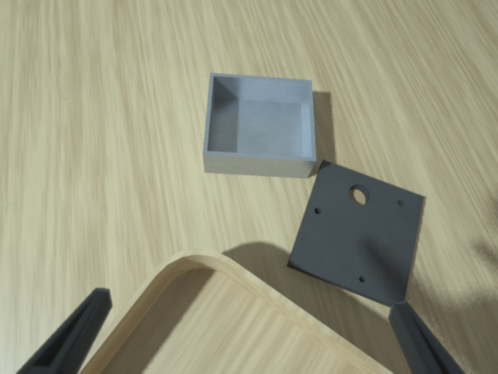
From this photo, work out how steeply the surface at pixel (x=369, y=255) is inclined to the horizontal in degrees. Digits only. 0
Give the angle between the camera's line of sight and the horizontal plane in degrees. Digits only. 66
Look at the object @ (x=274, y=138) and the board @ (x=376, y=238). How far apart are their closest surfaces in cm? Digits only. 0.7
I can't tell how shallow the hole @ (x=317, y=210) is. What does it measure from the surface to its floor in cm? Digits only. 0.6
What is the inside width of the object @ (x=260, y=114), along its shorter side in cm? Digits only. 7.3
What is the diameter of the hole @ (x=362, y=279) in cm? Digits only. 0.5
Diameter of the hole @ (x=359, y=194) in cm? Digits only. 1.8
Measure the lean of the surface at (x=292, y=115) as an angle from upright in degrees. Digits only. 90
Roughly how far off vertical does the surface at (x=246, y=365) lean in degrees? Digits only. 90
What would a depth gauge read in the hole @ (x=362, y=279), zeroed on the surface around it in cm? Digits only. 0.9
